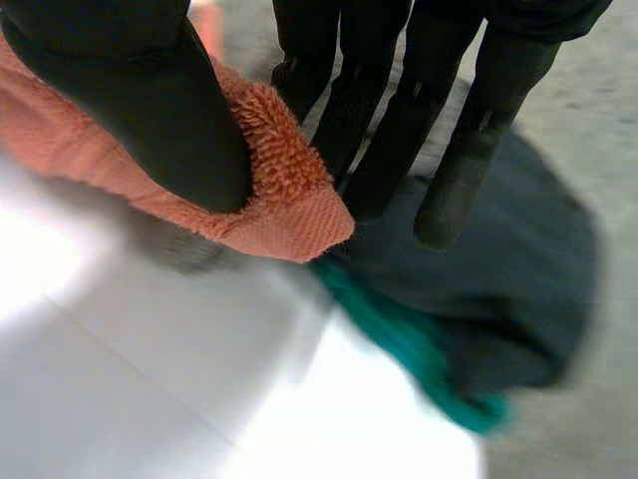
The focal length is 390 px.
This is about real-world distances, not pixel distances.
The segment joining the spot at x=40, y=379 and the spot at x=95, y=455 has a length of seven centimetres.
Along the camera's viewing axis, the spot at x=40, y=379 is twenty-nine centimetres out.
From the viewpoint of this photo, the spot at x=101, y=430 is thirty centimetres away.
The estimated distance from the spot at x=101, y=430 to the spot at x=24, y=366 is seven centimetres.
Measured from the camera, the spot at x=95, y=455 is twenty-nine centimetres away.
Seen from the camera, the spot at x=24, y=366 lies at a depth of twenty-eight centimetres.
